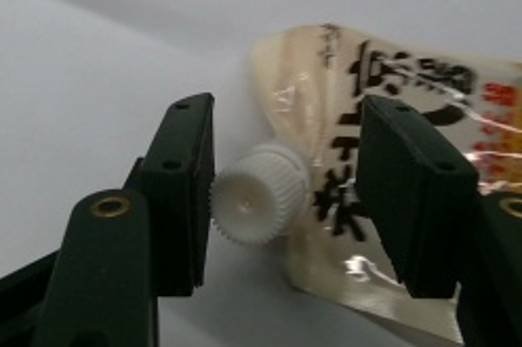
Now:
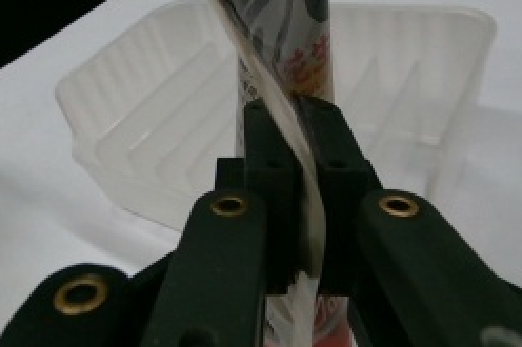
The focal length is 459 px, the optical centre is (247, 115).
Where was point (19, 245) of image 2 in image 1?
out of view
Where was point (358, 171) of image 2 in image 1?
on the gripper
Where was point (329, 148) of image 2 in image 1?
on the gripper
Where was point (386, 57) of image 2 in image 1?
out of view
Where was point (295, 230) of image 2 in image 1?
on the gripper
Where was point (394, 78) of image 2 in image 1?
out of view
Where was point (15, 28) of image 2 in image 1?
out of view
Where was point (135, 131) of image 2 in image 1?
out of view
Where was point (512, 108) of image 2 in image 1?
out of view
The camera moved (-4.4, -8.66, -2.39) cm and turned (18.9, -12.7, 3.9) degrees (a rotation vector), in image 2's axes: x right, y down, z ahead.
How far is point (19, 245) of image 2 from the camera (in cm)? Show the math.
Same point in image 1: out of view, so can't triangulate
Depth by eye ≈ 31.3 cm
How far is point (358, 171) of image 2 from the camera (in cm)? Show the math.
Same point in image 1: it moves with the camera, so can't triangulate
Depth by eye ≈ 7.7 cm
